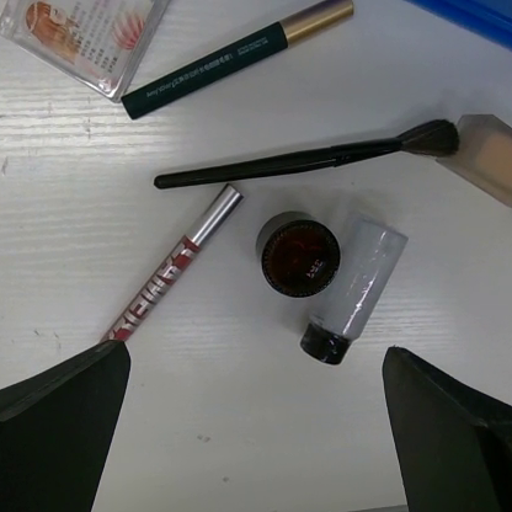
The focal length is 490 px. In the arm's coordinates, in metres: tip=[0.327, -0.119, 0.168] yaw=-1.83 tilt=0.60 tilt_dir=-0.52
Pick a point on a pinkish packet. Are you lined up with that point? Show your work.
Pinkish packet: at (81, 26)
Where the gripper would land, going straight down: (219, 250)
Offset right in the picture ≈ -0.065 m
Offset up in the picture ≈ 0.117 m
Picture right, in the arm's axes = (cos(yaw), sin(yaw)) = (cos(-1.83), sin(-1.83)) = (-0.256, -0.967)
Picture up, in the arm's axes = (-sin(yaw), cos(yaw)) = (0.967, -0.256)
Move = offset right × picture right + offset up × picture up = -0.065 × (-0.256, -0.967) + 0.117 × (0.967, -0.256) = (0.130, 0.033) m
New position = tip + move = (0.327, -0.119) + (0.130, 0.033) = (0.457, -0.086) m
Length of the move = √(0.130² + 0.033²) = 0.134 m
Lined up (within 0.02 m)? 0.134 ≥ 0.02, so no
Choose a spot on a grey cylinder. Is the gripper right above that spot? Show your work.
Grey cylinder: at (352, 289)
Where the gripper would land, going straight down: (219, 250)
Offset right in the picture ≈ 0.076 m
Offset up in the picture ≈ -0.019 m
Picture right, in the arm's axes = (cos(yaw), sin(yaw)) = (cos(-1.83), sin(-1.83)) = (-0.256, -0.967)
Picture up, in the arm's axes = (-sin(yaw), cos(yaw)) = (0.967, -0.256)
Move = offset right × picture right + offset up × picture up = 0.076 × (-0.256, -0.967) + (-0.019) × (0.967, -0.256) = (-0.038, -0.069) m
New position = tip + move = (0.327, -0.119) + (-0.038, -0.069) = (0.289, -0.188) m
Length of the move = √((-0.038)² + (-0.069)²) = 0.079 m
Lined up (within 0.02 m)? 0.079 ≥ 0.02, so no
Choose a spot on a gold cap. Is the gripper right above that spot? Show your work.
Gold cap: at (318, 20)
Where the gripper would land, going straight down: (219, 250)
Offset right in the picture ≈ 0.054 m
Offset up in the picture ≈ 0.125 m
Picture right, in the arm's axes = (cos(yaw), sin(yaw)) = (cos(-1.83), sin(-1.83)) = (-0.256, -0.967)
Picture up, in the arm's axes = (-sin(yaw), cos(yaw)) = (0.967, -0.256)
Move = offset right × picture right + offset up × picture up = 0.054 × (-0.256, -0.967) + 0.125 × (0.967, -0.256) = (0.107, -0.084) m
New position = tip + move = (0.327, -0.119) + (0.107, -0.084) = (0.434, -0.203) m
Length of the move = √(0.107² + (-0.084)²) = 0.136 m
Lined up (within 0.02 m)? 0.136 ≥ 0.02, so no
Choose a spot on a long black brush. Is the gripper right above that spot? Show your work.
Long black brush: at (296, 159)
Where the gripper would land, going straight down: (219, 250)
Offset right in the picture ≈ 0.045 m
Offset up in the picture ≈ 0.054 m
Picture right, in the arm's axes = (cos(yaw), sin(yaw)) = (cos(-1.83), sin(-1.83)) = (-0.256, -0.967)
Picture up, in the arm's axes = (-sin(yaw), cos(yaw)) = (0.967, -0.256)
Move = offset right × picture right + offset up × picture up = 0.045 × (-0.256, -0.967) + 0.054 × (0.967, -0.256) = (0.041, -0.057) m
New position = tip + move = (0.327, -0.119) + (0.041, -0.057) = (0.368, -0.176) m
Length of the move = √(0.041² + (-0.057)²) = 0.070 m
Lined up (within 0.02 m)? 0.070 ≥ 0.02, so no
